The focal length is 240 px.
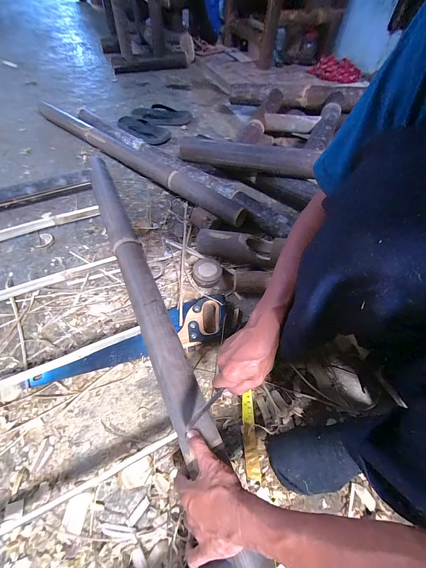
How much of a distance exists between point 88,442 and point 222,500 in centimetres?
28.2

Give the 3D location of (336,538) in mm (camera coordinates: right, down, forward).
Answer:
(122, 252, 239)

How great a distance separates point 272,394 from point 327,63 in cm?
178.6

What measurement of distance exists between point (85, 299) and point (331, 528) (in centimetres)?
61.4

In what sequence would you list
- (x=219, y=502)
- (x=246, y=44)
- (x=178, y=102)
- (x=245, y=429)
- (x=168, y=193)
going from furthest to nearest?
1. (x=246, y=44)
2. (x=178, y=102)
3. (x=168, y=193)
4. (x=245, y=429)
5. (x=219, y=502)

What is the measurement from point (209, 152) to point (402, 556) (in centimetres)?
91.2

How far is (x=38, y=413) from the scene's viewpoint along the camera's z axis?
1.556 feet

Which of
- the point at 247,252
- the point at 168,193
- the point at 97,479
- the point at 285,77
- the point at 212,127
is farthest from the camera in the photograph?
the point at 285,77

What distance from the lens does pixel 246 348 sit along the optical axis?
1.175 ft

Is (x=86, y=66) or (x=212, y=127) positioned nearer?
(x=212, y=127)

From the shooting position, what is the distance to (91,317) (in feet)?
1.962

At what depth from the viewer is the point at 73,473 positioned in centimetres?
42.5

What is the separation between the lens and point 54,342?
55.8 cm

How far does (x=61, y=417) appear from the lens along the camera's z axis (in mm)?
473

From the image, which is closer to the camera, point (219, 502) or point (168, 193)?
point (219, 502)

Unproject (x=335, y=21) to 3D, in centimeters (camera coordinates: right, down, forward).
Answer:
(72.6, -155.4, 141.7)

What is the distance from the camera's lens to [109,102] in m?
1.165

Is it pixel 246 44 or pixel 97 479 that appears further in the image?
pixel 246 44

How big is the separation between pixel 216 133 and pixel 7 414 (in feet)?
3.930

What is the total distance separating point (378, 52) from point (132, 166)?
1499 millimetres

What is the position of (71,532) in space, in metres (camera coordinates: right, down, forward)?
(-0.224, 0.392, 0.381)

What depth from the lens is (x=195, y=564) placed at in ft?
1.081

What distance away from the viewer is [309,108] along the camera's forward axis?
0.924 meters
